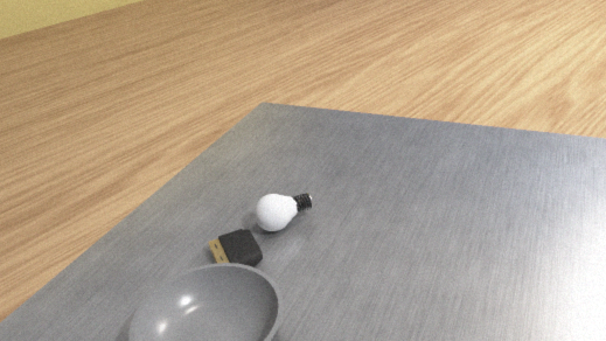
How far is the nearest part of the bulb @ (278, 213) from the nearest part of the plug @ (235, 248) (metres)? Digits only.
0.008
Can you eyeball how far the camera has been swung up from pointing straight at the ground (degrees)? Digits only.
59
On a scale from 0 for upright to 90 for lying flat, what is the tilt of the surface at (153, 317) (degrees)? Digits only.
37
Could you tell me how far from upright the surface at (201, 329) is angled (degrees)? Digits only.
90
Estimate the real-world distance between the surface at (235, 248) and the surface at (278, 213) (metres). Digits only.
0.041
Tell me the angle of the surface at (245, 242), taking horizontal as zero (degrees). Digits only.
3
